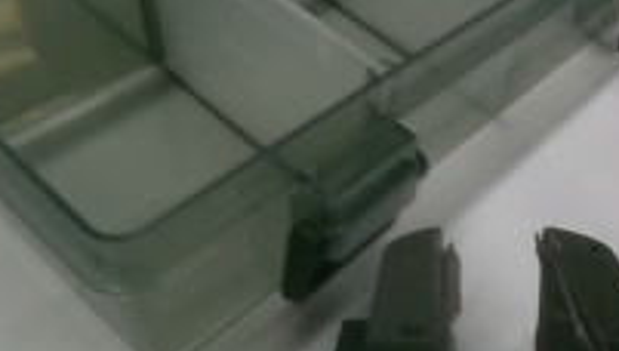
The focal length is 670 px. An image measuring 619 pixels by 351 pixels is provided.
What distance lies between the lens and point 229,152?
0.15 meters

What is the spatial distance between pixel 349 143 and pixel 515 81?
6.4cm

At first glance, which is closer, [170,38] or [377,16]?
[170,38]

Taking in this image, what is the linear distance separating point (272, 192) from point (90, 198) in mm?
56

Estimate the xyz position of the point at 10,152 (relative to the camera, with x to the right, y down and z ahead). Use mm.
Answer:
(-37, -3, 92)

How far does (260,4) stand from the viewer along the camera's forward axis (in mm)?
121

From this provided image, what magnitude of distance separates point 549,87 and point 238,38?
0.08 meters

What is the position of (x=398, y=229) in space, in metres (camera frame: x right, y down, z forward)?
(0.019, 0.011, 0.138)

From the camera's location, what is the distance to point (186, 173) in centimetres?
14.4

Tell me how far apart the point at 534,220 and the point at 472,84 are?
35mm

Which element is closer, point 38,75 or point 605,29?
point 38,75

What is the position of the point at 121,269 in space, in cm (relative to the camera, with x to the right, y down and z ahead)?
(-2.2, 1.2, 8.6)

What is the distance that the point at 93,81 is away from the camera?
15.6 centimetres

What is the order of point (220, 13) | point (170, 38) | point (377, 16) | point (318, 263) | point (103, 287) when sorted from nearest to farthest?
point (103, 287) → point (318, 263) → point (220, 13) → point (170, 38) → point (377, 16)

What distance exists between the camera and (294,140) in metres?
0.10

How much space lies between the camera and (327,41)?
0.11 m

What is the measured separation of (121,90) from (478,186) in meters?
0.08

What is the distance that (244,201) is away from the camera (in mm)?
94

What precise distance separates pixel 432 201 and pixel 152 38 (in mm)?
70

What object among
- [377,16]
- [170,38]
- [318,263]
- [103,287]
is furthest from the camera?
[377,16]

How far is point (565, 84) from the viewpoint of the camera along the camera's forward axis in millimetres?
170

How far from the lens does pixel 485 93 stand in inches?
5.50
